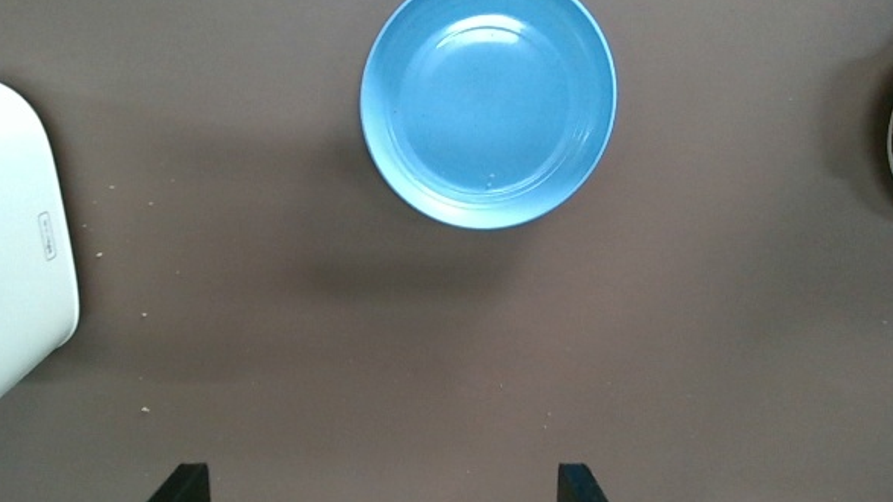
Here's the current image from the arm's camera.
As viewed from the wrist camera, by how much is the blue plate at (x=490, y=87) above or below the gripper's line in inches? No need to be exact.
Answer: up 7
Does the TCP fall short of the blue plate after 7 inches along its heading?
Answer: yes
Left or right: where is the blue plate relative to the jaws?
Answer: right
